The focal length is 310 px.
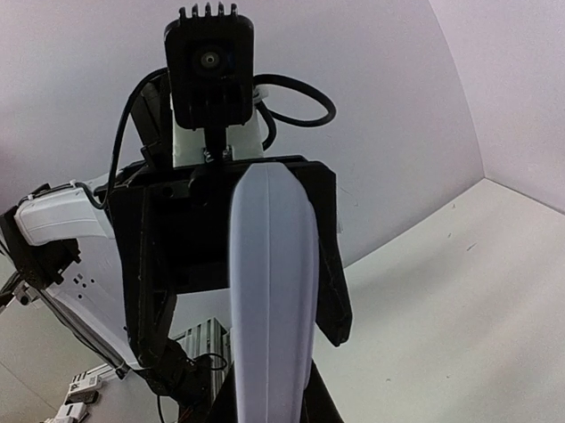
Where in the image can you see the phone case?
[270, 292]

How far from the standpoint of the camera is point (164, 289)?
0.457 feet

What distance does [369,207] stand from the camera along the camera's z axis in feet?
2.052

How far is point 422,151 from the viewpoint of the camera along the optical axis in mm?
605

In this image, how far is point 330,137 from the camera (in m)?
0.561

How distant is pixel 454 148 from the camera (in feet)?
2.027

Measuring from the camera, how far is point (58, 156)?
47.8 cm

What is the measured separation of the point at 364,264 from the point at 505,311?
31.3cm

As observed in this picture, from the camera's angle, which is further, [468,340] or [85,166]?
[85,166]

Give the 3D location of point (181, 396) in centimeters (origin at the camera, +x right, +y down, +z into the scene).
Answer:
(-17.7, 32.8, 45.4)

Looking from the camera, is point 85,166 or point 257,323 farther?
point 85,166

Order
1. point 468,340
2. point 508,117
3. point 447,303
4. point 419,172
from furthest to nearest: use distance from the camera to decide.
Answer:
point 419,172, point 508,117, point 447,303, point 468,340

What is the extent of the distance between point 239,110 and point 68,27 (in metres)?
0.541

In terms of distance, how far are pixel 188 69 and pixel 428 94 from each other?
1.956ft

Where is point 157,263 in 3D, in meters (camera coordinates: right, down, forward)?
(-0.059, 0.024, 0.135)

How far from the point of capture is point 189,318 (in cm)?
65.9

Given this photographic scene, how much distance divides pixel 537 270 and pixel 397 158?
353 millimetres

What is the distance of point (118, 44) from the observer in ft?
1.420
